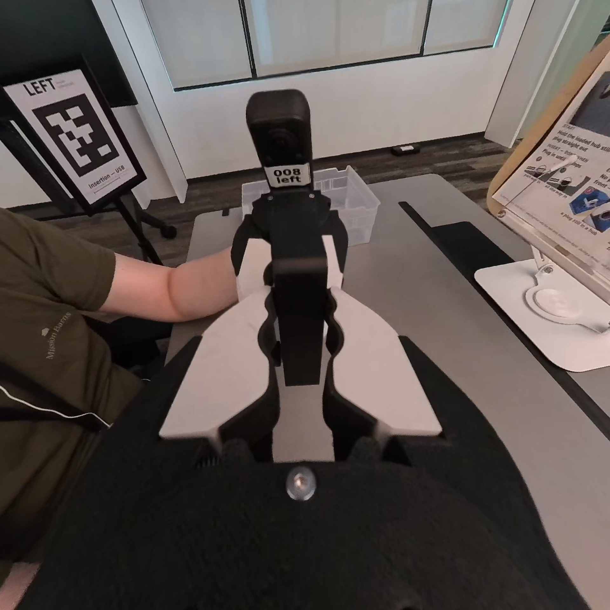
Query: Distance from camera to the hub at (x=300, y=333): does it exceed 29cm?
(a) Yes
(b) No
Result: (b) No
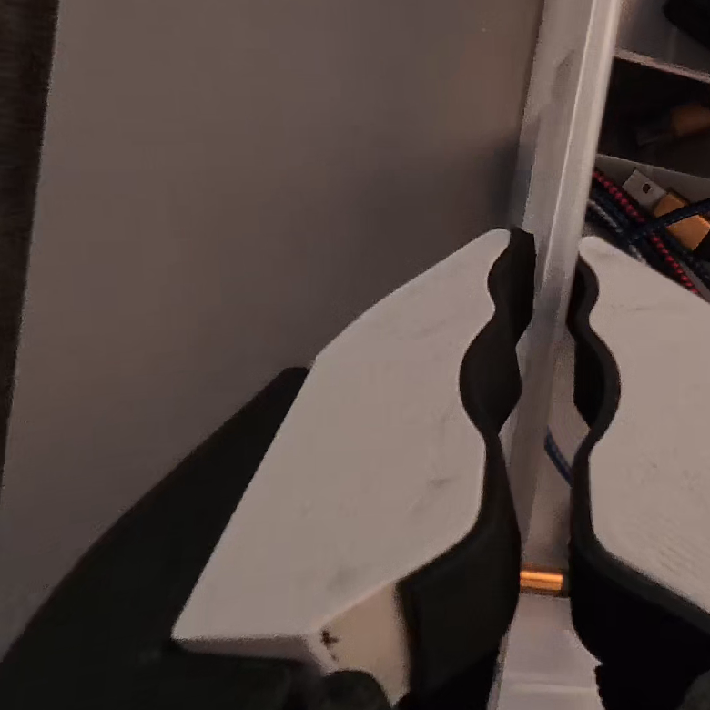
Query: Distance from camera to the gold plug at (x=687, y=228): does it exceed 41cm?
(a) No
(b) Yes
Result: (a) No
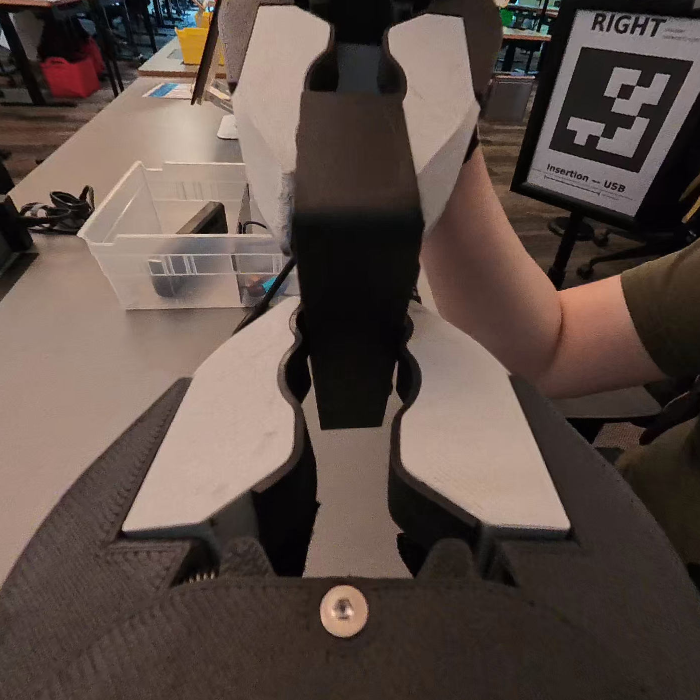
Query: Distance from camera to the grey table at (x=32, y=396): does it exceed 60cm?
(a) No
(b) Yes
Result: (a) No
